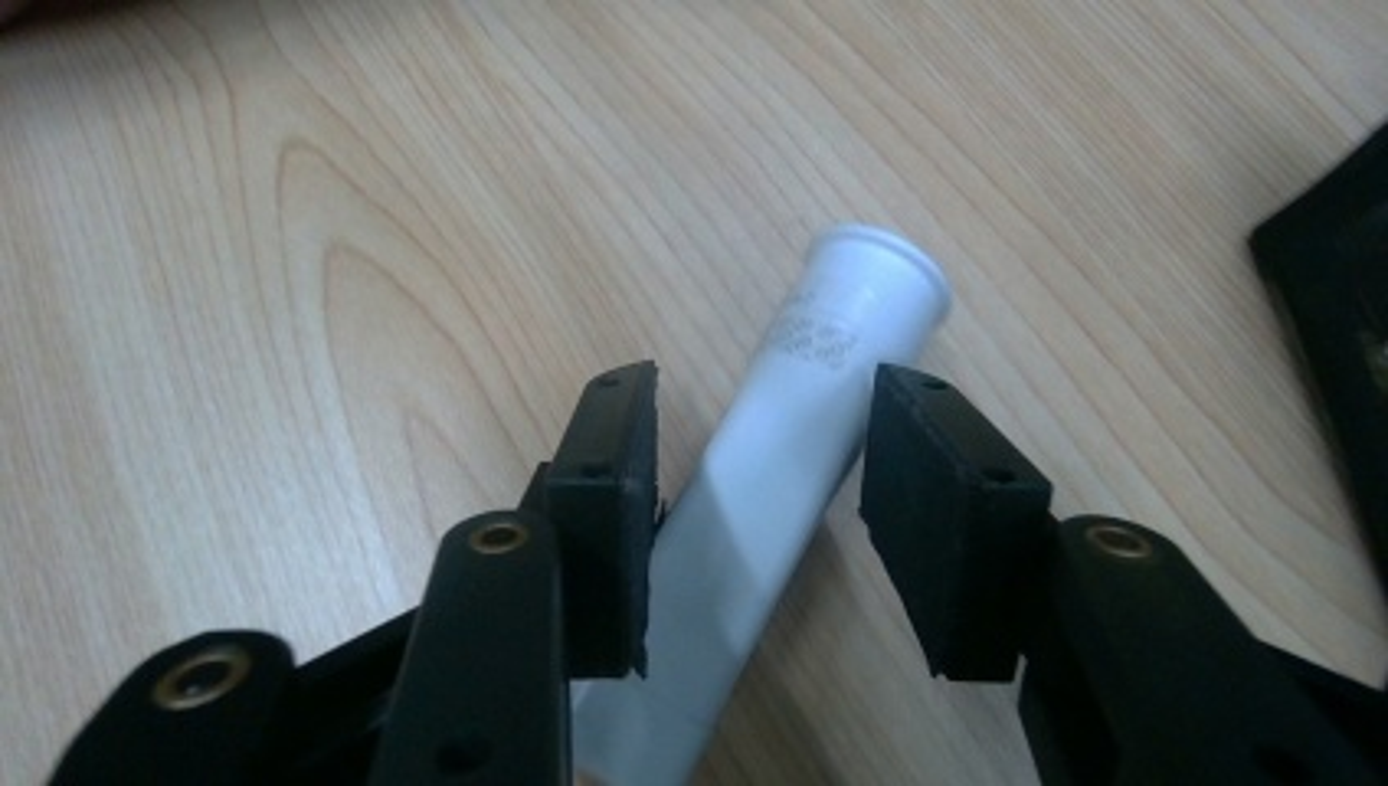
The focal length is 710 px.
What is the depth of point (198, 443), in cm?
12.1
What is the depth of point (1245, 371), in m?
0.14
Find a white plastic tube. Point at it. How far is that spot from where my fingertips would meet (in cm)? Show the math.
Where the fingertips would meet: pixel (749, 433), depth ≈ 11.2 cm
White plastic tube: pixel (852, 309), depth ≈ 9.8 cm
Forward = object depth − fingertip depth = 9.8 − 11.2 = -1.4 cm
Right of the fingertips ≈ 1.3 cm
Down from the fingertips ≈ -1.8 cm
Straight-line distance = √(forward² + right² + down²) = √((-1.4)² + 1.3² + (-1.8)²) = 2.6 cm
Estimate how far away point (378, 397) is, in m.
0.13
